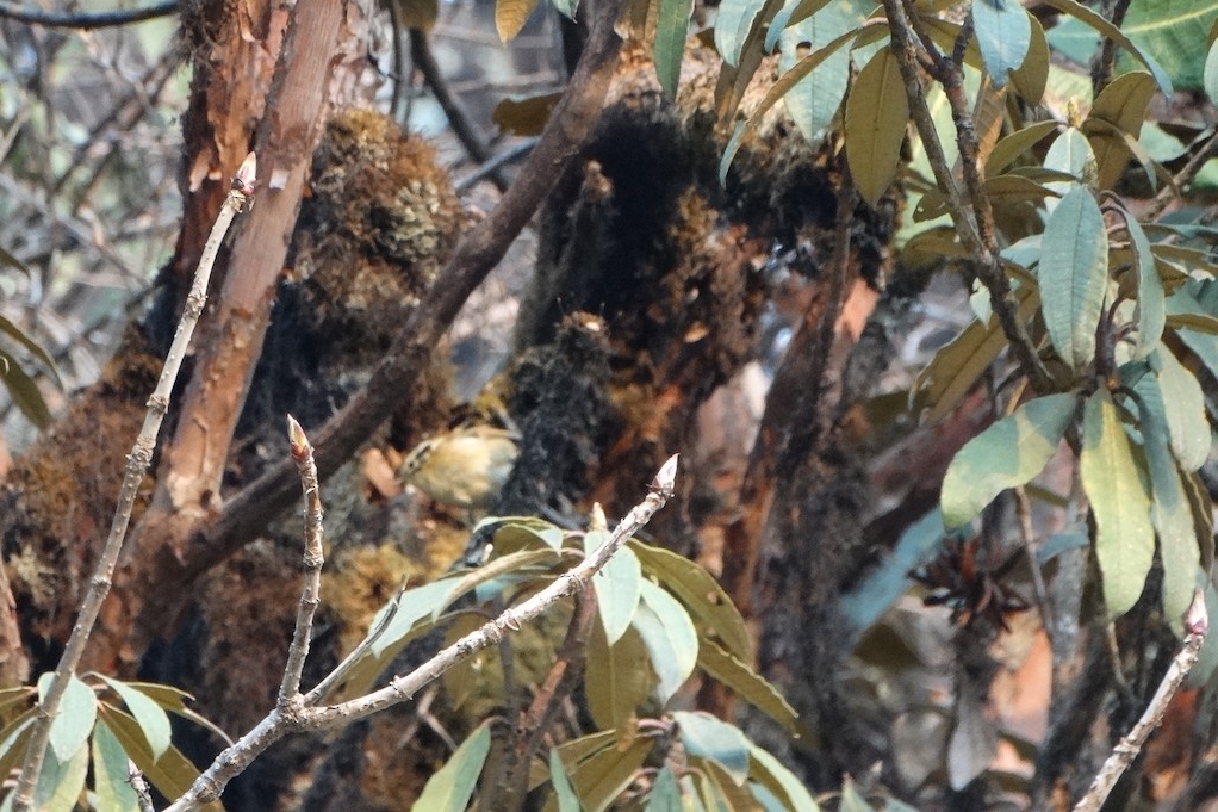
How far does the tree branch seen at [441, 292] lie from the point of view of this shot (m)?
About 1.422 metres

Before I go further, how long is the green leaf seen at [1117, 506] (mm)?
About 130 millimetres

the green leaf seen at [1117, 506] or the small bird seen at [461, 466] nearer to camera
The green leaf

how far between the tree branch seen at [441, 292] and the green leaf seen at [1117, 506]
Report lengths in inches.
About 17.2 inches

